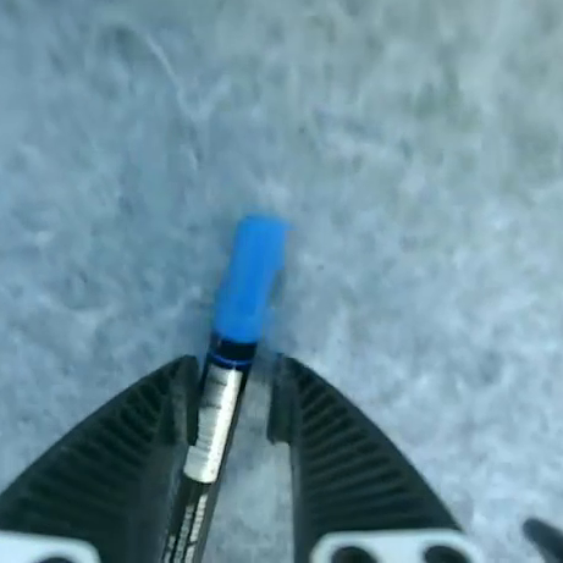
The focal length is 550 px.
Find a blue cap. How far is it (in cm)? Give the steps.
Location: (259, 242)
Opposite edges: (232, 339), (269, 216)
Size in the image = √((269 - 232)² + (339 - 216)²) = 128 px
True size ≈ 2.8 cm
Distance from the camera = focal length · true size / size in the image = 550 · 2.8 / 128 = 12.0 cm
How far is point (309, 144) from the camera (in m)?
0.113
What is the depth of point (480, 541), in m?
0.136
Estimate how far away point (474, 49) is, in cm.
10.7
